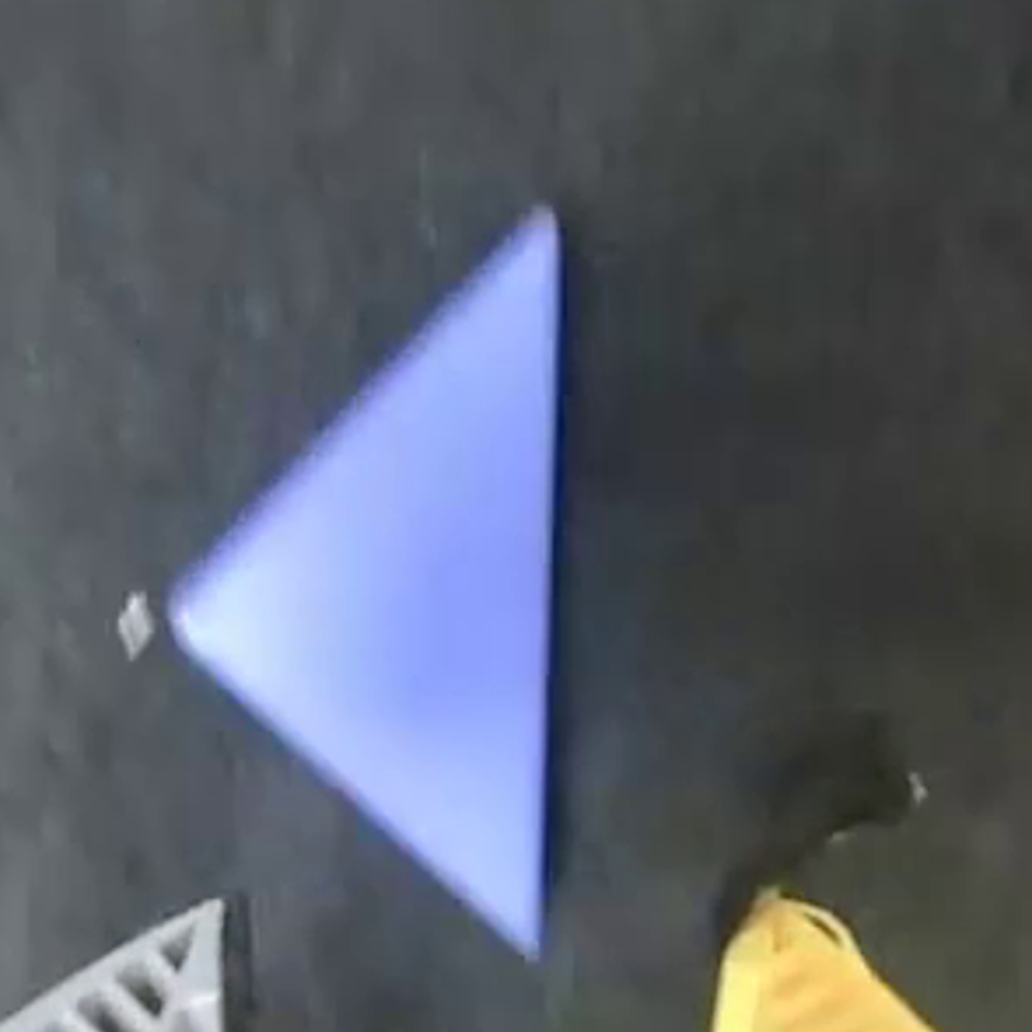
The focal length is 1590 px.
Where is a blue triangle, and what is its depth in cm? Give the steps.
Pixel: (376, 606)
Edge pixels: (191, 572), (548, 582)
Size in the image = sqrt((548 - 191)**2 + (582 - 572)**2) = 357 px
Physical size ~ 3.3 cm
Distance from the camera = focal length * physical size / size in the image = 1590 * 3.3 / 357 = 14.7 cm
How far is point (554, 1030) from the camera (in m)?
0.166
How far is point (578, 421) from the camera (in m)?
0.141
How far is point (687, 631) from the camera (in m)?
0.149
